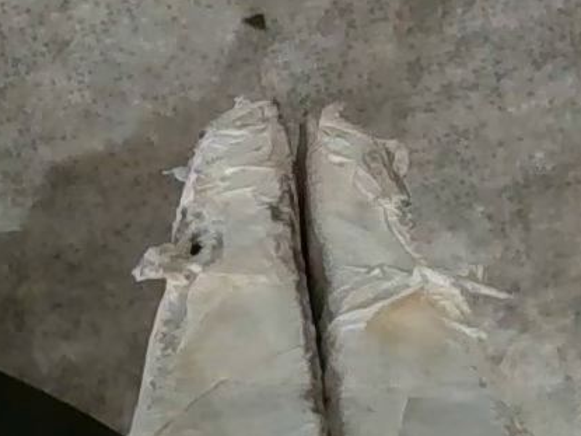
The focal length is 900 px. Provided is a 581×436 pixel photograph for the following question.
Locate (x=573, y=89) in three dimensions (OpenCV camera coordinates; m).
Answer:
(0.170, -0.079, 0.563)

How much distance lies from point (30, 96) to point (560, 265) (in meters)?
0.354

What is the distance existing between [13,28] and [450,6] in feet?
0.884

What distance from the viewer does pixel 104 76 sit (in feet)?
1.817

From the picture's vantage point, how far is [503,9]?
55.0 centimetres

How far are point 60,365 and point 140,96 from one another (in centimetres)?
19.0

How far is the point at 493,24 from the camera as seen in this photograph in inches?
21.75

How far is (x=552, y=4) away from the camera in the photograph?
0.551 meters

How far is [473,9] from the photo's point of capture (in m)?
0.550

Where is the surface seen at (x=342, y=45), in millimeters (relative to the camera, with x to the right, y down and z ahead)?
(30, -106, 553)

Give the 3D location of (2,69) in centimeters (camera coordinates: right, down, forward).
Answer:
(-18.4, -9.4, 55.1)

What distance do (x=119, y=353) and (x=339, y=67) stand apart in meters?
0.237

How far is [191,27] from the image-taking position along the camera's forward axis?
54.8 centimetres

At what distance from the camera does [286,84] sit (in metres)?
0.557

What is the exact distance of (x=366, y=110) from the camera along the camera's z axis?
0.562 m

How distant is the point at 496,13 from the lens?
551 mm
